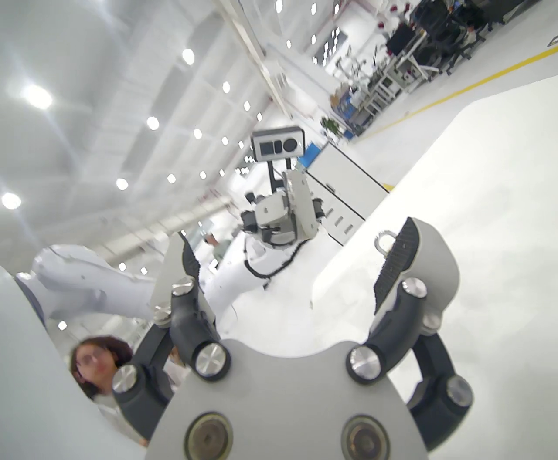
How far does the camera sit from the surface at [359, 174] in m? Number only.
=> 2.13
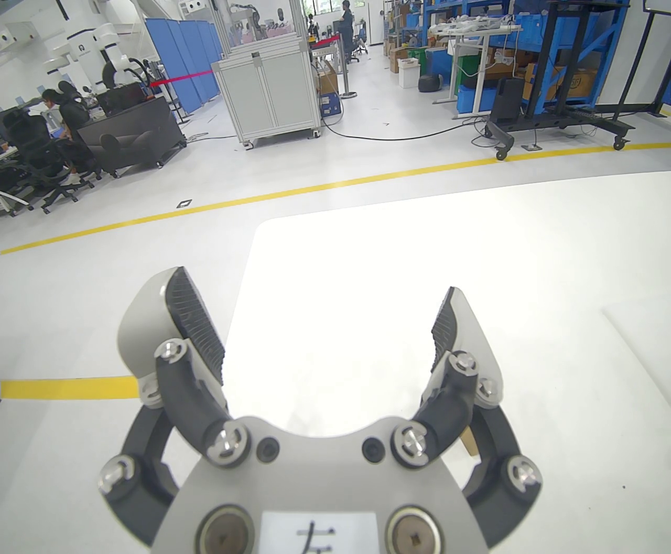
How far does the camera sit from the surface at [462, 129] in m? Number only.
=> 2.32
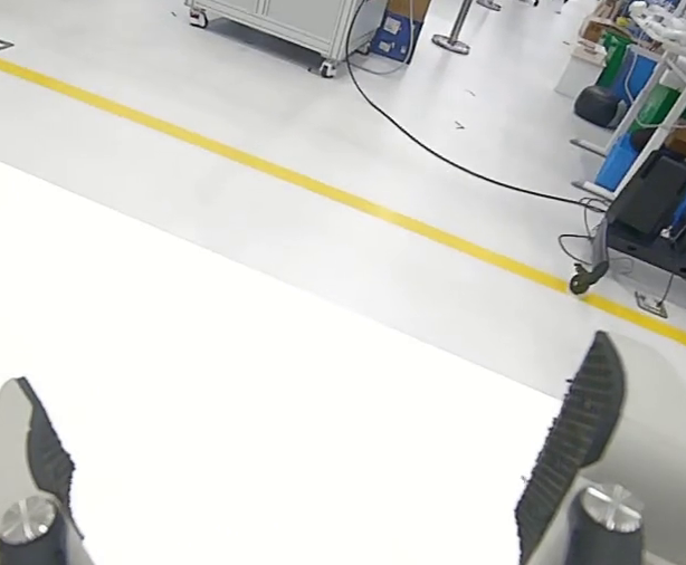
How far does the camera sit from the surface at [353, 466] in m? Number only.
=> 0.35
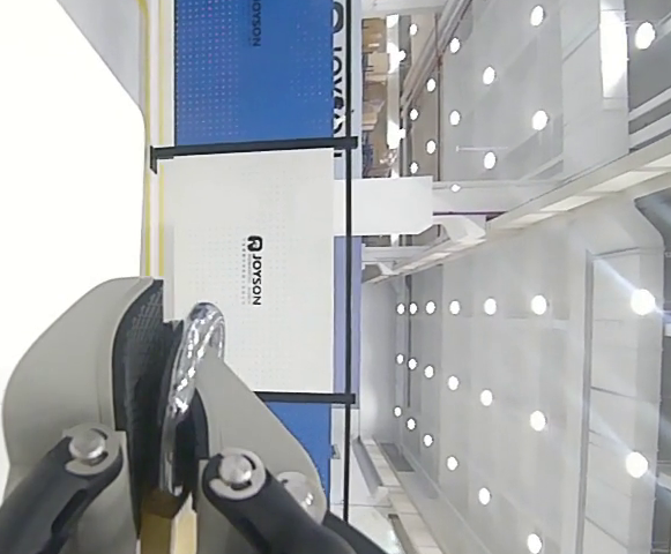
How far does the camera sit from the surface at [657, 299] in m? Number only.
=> 4.97
